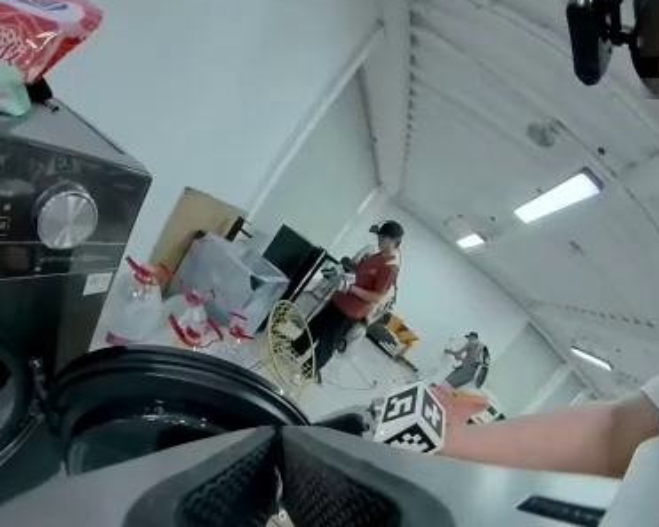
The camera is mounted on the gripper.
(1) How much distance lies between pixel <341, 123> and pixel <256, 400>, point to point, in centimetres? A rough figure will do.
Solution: About 271 cm.
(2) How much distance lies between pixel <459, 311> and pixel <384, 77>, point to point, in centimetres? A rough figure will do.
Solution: About 456 cm.
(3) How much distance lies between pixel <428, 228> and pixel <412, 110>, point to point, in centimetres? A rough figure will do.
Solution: About 307 cm.
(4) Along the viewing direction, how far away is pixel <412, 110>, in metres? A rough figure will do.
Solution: Around 2.93 m.
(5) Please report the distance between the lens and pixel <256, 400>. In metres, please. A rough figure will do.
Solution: I'd say 0.30 m.
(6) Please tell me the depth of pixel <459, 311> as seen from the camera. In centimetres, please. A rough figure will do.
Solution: Roughly 536 cm from the viewpoint.
